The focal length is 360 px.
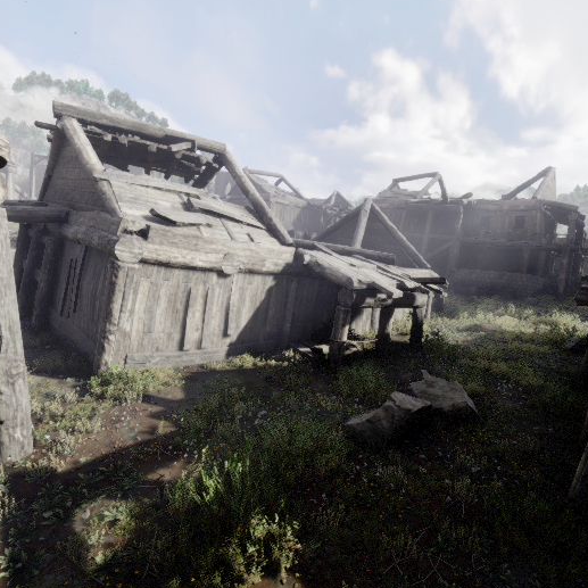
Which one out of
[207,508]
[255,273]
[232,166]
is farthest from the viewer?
[232,166]

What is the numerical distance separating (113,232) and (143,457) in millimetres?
4943

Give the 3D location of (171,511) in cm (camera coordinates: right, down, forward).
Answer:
(-140, 250, 425)

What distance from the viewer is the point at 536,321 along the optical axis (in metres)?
17.9

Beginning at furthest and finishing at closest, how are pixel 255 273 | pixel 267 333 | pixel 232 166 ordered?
pixel 232 166 > pixel 267 333 > pixel 255 273

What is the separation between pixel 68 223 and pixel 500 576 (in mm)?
12324

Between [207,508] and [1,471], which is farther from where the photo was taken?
[1,471]

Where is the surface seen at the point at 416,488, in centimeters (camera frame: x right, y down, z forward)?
(181, 285, 517)

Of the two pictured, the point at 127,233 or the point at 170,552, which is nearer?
the point at 170,552

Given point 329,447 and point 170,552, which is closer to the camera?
point 170,552

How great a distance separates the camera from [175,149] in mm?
11255

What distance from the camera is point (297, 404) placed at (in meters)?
7.54

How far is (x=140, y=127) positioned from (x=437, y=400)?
11608 millimetres

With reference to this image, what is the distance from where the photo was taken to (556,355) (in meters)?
12.7

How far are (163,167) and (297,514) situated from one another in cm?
1322

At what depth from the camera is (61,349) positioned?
31.9ft

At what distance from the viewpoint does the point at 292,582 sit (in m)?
3.63

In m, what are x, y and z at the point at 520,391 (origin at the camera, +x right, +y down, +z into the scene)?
(6.05, 2.61, 9.26)

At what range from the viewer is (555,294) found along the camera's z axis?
72.8 feet

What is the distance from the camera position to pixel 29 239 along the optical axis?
14.1 metres

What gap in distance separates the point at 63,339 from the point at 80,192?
397cm

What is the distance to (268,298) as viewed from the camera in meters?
10.9

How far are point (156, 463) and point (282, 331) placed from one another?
6.38 m
